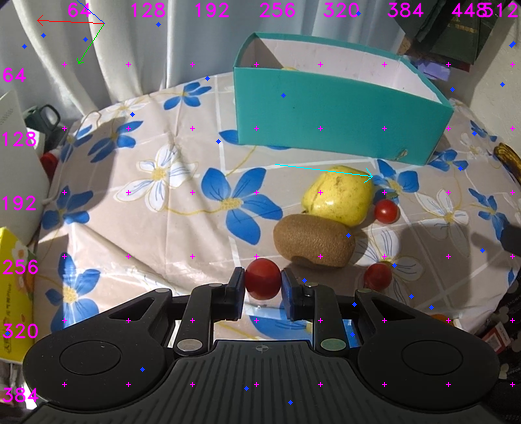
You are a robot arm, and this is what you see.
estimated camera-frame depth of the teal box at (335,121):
27 centimeters
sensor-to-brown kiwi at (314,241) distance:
19 centimeters
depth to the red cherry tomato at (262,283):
13 centimeters
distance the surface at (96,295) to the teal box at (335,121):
33 centimeters
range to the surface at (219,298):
10 centimeters
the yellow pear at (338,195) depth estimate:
20 centimeters
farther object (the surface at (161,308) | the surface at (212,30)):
The surface at (212,30)
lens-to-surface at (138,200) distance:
26 centimeters
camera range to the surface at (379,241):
23 centimeters
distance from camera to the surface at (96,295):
19 centimeters
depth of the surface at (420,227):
24 centimeters
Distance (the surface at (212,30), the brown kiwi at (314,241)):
45 centimeters
